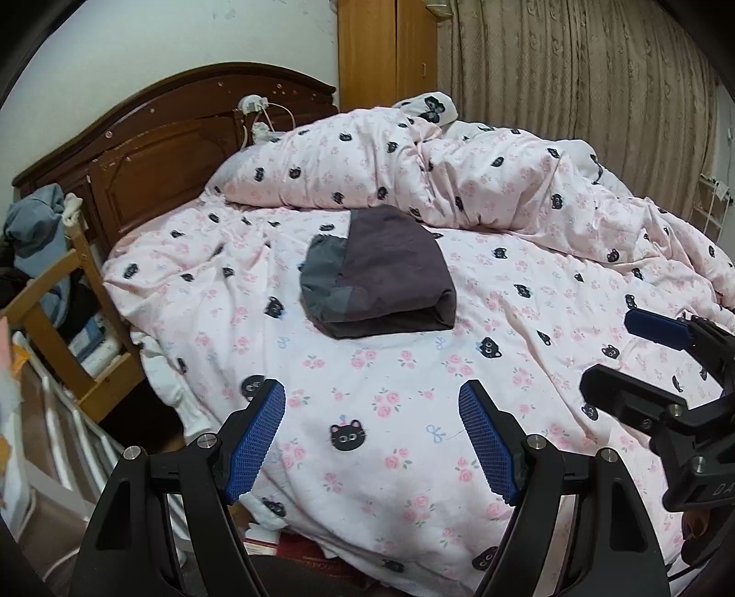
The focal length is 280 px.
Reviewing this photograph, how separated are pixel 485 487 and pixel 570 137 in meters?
2.186

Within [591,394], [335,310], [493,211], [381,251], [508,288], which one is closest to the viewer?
[591,394]

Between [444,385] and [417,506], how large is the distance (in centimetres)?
12.1

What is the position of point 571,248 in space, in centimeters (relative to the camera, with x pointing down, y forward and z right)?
(-12.0, 43.5, 39.3)

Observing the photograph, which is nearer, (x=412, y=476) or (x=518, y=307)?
(x=412, y=476)

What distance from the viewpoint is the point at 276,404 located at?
0.106 meters

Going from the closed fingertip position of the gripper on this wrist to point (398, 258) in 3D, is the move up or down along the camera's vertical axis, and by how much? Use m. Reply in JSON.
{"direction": "up", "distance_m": 0.099}

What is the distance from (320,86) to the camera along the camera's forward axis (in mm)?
1286

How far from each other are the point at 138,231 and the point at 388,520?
3.598 ft

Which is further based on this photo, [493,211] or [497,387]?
[493,211]

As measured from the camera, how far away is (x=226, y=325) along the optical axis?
1.004 feet

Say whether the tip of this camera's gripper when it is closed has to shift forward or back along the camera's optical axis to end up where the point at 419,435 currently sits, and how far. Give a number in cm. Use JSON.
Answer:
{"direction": "forward", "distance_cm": 9.1}

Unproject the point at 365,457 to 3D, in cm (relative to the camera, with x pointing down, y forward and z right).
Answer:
(12.5, 21.6, -0.2)

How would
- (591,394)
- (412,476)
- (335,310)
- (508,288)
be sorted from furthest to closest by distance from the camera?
(508,288), (335,310), (412,476), (591,394)

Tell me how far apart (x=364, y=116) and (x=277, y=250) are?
1.456 feet

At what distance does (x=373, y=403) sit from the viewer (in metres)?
0.250

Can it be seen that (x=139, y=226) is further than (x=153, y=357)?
Yes

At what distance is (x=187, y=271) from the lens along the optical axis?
418mm

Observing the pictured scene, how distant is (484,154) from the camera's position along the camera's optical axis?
478mm

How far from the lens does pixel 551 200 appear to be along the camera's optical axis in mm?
431

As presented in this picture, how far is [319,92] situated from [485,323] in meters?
1.729

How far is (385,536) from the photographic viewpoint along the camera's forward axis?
0.625 ft

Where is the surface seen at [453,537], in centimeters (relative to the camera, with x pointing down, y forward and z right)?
(19.4, 17.4, 7.2)

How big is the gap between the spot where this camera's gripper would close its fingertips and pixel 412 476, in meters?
0.129

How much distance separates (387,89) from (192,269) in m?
1.564

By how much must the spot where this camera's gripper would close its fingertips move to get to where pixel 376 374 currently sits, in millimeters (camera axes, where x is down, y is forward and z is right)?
(30, 147, 8)

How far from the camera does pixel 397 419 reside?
0.235 m
